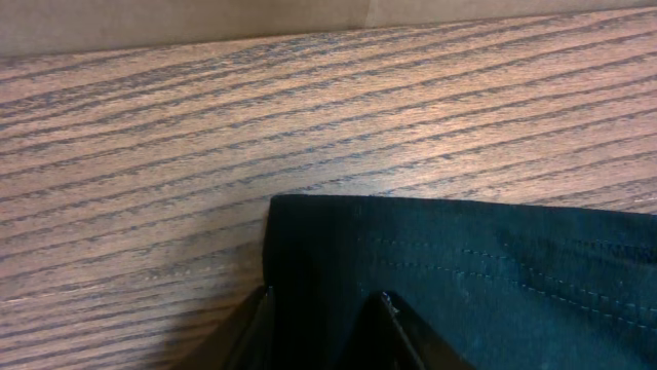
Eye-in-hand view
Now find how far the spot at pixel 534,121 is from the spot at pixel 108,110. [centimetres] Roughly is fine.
I get 16 cm.
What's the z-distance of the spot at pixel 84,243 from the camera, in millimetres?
Roughly 103 mm from the viewpoint.
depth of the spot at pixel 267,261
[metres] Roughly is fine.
Somewhere near 0.10 m.
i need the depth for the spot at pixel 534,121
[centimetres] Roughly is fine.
Maybe 13 cm.
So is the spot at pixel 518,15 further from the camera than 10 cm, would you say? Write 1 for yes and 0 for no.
1
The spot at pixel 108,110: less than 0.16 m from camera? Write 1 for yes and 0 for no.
1
